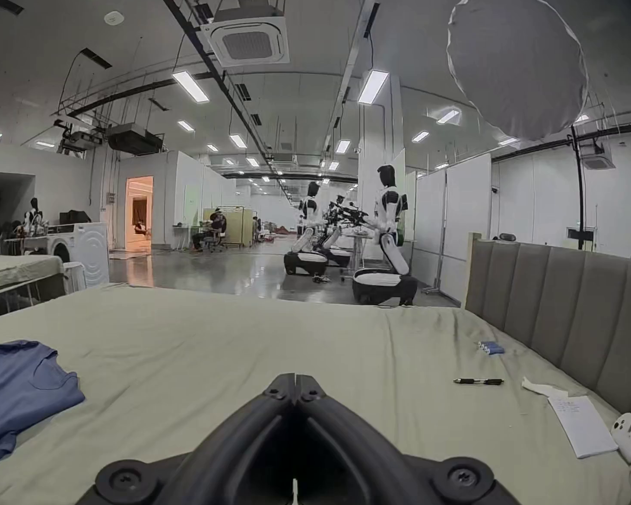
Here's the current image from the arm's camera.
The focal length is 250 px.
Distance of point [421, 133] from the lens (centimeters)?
That's 777.9 cm.
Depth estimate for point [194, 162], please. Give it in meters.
7.370 m from the camera.
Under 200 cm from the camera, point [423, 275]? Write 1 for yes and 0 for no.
0
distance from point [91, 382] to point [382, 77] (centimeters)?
That's roughly 475.7 cm.
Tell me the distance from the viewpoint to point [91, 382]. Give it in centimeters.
Roughly 30.4 cm.
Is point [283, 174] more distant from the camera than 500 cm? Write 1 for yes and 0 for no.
1
